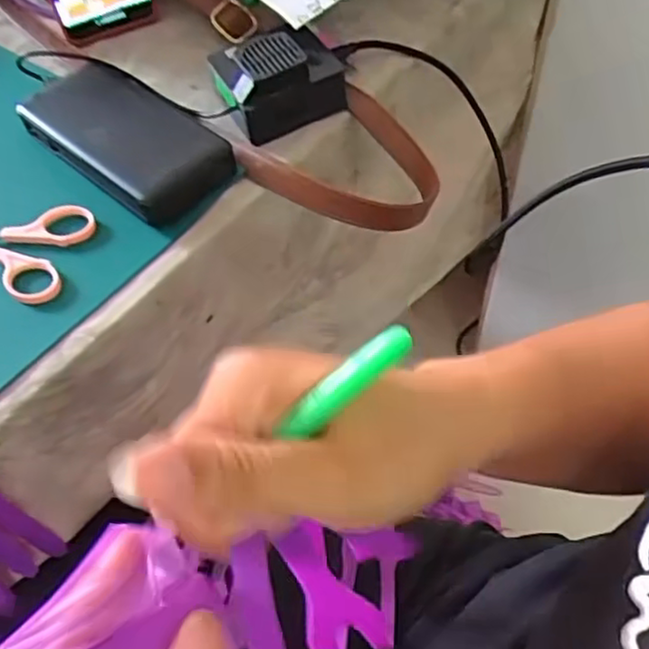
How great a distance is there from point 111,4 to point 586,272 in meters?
0.667

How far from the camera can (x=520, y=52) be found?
2.245 feet

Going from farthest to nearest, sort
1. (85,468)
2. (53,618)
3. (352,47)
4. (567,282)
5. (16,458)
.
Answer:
(567,282), (352,47), (85,468), (16,458), (53,618)

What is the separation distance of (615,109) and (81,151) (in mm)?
523

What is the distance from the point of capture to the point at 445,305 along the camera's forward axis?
1260 mm

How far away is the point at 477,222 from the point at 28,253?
0.719 meters

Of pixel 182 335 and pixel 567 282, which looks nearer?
pixel 182 335

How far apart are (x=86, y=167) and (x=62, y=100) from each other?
6.7cm

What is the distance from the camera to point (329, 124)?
1.630ft

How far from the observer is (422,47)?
0.541 metres

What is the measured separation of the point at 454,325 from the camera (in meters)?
1.281

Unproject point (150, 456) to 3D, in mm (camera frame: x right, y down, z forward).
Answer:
(-46, 35, 187)

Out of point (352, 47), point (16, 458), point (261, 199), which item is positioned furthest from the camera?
point (352, 47)

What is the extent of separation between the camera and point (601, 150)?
0.741 m

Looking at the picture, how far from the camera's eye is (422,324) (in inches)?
49.98

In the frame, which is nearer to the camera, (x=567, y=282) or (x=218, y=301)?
(x=218, y=301)

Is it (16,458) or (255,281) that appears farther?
(255,281)

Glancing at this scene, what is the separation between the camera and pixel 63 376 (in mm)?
386

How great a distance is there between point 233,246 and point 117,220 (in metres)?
0.074

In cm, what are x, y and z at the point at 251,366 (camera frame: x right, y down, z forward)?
(-2.3, 1.3, 21.6)

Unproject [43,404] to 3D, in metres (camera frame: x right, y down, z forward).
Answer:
(-0.152, 0.043, 0.381)

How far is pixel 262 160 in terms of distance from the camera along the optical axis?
462 mm

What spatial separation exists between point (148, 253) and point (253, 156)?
0.097m
